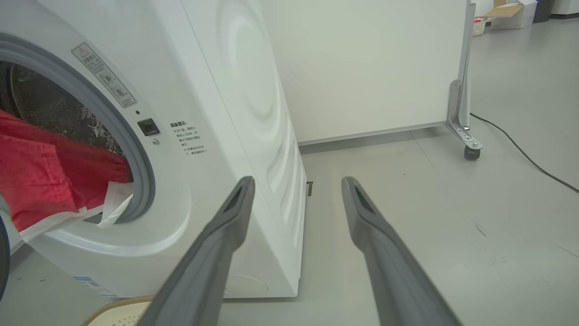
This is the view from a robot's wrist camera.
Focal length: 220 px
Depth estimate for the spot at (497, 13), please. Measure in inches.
73 in
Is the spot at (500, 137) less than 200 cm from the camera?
yes
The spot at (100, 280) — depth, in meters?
0.50 m
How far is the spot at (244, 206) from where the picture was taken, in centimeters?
9 cm
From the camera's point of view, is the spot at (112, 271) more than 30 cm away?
yes
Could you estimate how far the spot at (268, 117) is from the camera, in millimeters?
456 mm
